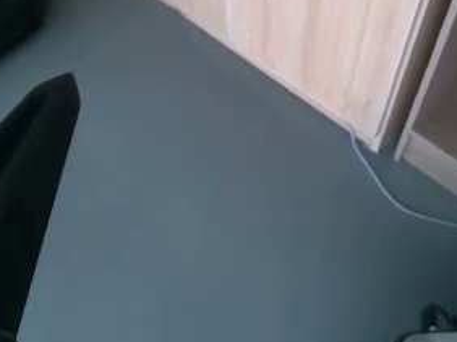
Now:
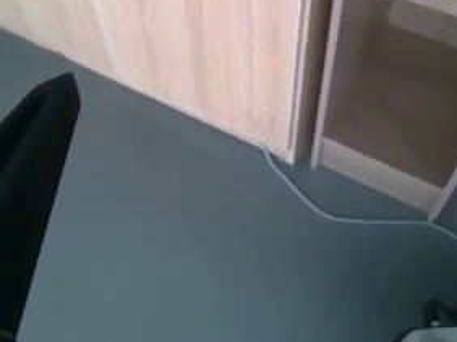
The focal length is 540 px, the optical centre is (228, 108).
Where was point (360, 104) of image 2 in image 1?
[455, 107]
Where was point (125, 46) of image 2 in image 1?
[243, 11]
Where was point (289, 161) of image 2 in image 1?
[373, 148]
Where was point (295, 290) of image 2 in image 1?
[357, 266]
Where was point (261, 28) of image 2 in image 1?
[377, 11]
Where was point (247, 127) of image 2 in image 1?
[340, 107]
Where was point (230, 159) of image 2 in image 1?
[318, 135]
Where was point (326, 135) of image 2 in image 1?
[415, 129]
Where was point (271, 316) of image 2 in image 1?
[330, 283]
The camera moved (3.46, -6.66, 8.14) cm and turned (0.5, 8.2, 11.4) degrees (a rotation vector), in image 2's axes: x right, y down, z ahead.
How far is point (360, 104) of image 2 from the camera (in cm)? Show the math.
Same point in image 1: (455, 107)
Lens distortion: small
Without the rotation = (455, 107) rotated by (-0.5, -8.2, -11.4) degrees = (365, 76)
Parallax in y = 76 − 104 = -28 px
Pixels from centre = 76 − 108 = -32 px
Depth = (focal length × move down − pixels from centre × move ahead) / parallax = (540 × (-6.66) − (-32) × 8.14) / (-28) = (-3596.4 − (-260.48)) / (-28) = -3335.92 / (-28) = 119.1 cm
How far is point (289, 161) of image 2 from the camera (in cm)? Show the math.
Same point in image 1: (373, 148)
Lens distortion: small
Without the rotation = (373, 148) rotated by (-0.5, -8.2, -11.4) degrees = (299, 130)
Parallax in y = 130 − 161 = -31 px
Pixels from centre = 130 − 108 = 22 px
Depth = (focal length × move down − pixels from centre × move ahead) / parallax = (540 × (-6.66) − 22 × 8.14) / (-31) = (-3596.4 − 179.08) / (-31) = -3775.48 / (-31) = 121.8 cm
